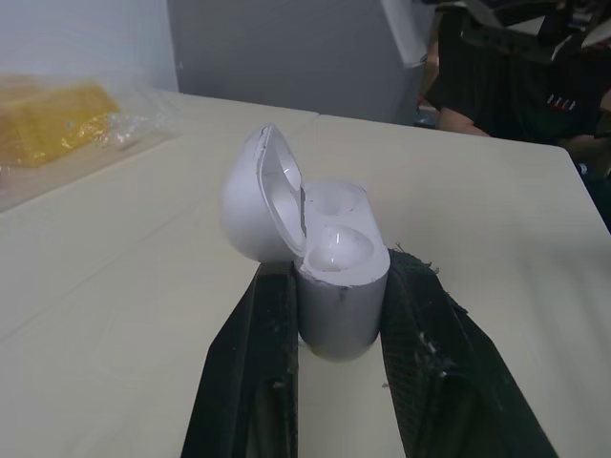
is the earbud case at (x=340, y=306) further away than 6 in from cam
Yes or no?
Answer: no
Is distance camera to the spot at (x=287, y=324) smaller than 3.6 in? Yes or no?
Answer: yes
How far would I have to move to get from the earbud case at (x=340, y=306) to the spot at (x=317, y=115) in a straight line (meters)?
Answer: 0.574 m
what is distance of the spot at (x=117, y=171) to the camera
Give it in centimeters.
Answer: 42.5 cm
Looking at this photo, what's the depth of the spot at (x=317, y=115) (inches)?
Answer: 24.1 in
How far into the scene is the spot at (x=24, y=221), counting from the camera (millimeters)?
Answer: 332 mm
